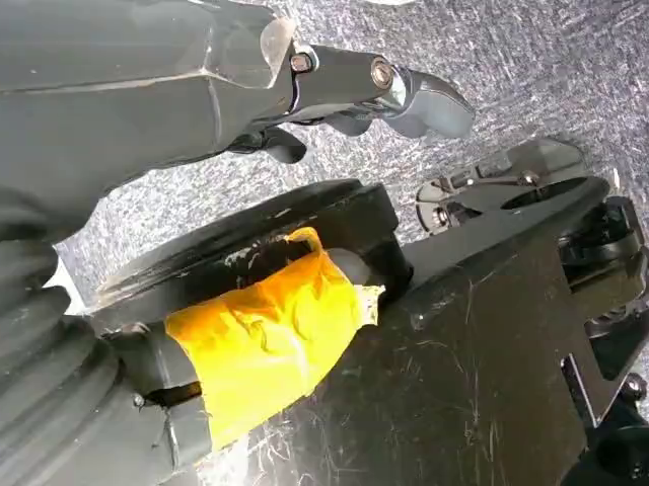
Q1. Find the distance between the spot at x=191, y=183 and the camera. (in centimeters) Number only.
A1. 44.4

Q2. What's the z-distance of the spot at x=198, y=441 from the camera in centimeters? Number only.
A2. 7.6

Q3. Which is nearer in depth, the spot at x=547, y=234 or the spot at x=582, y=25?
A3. spot at x=547, y=234

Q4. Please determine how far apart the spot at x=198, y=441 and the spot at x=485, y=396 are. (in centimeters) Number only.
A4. 6.3

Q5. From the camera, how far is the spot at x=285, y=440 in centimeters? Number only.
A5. 8.3

